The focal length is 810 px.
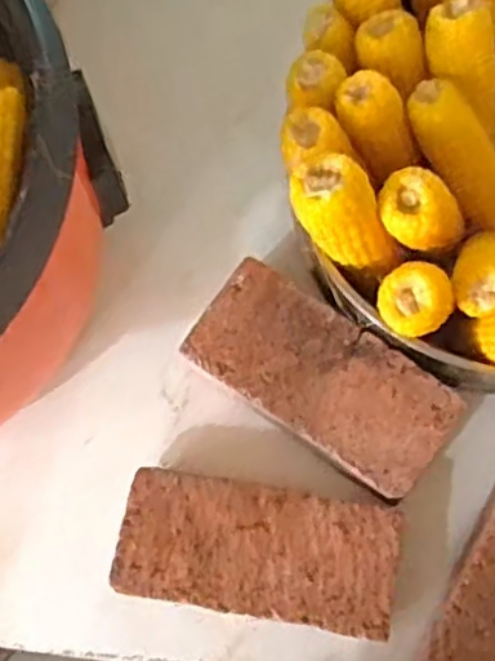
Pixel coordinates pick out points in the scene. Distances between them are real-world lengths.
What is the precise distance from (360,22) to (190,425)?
1.181ft

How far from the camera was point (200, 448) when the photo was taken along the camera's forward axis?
0.712m

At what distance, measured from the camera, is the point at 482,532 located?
0.626 meters

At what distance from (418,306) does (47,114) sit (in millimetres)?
275

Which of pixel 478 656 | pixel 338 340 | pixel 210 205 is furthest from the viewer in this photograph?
pixel 210 205

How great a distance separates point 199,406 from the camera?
2.342 feet

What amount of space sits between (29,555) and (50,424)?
11.5 centimetres

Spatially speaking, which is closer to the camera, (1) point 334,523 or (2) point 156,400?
(1) point 334,523

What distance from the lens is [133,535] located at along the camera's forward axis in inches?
25.13

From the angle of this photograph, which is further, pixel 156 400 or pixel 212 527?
pixel 156 400

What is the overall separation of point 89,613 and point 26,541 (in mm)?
86

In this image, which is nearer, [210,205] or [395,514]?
[395,514]

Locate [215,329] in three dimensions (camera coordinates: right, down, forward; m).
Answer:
(-0.026, 0.000, 0.676)

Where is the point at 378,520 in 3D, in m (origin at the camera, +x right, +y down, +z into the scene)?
(0.104, 0.152, 0.632)

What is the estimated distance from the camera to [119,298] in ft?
2.533

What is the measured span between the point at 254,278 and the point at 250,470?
16.9 cm

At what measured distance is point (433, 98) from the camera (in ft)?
2.012

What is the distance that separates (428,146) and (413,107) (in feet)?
0.105

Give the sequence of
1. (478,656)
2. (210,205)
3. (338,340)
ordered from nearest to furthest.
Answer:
(478,656) → (338,340) → (210,205)

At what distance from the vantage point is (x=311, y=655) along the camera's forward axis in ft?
2.112

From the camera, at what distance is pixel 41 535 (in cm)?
70.4

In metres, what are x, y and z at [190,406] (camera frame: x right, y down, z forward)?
(-0.050, 0.067, 0.715)

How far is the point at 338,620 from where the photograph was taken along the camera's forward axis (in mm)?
608
